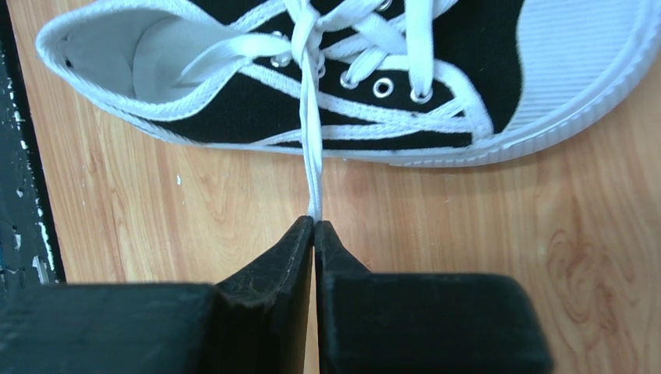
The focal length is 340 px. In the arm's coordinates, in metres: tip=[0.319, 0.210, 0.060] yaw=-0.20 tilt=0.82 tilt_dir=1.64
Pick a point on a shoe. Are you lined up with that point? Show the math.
Shoe: at (519, 68)
Going straight down, the gripper lands at: (340, 208)
Gap right in the picture ~ 0.081 m
Gap up in the picture ~ 0.064 m
Picture right, in the arm's axes = (cos(yaw), sin(yaw)) = (cos(-0.20), sin(-0.20)) = (0.980, -0.199)
Picture up, in the arm's axes = (-sin(yaw), cos(yaw)) = (0.199, 0.980)
Move = gap right * picture right + gap up * picture up = 0.081 * (0.980, -0.199) + 0.064 * (0.199, 0.980) = (0.092, 0.047) m
Target = tip + move = (0.319, 0.210) + (0.092, 0.047) = (0.411, 0.257) m
Distance to move = sqrt(0.092**2 + 0.047**2) = 0.103 m
Lined up (within 0.02 m)? 0.103 >= 0.02, so no
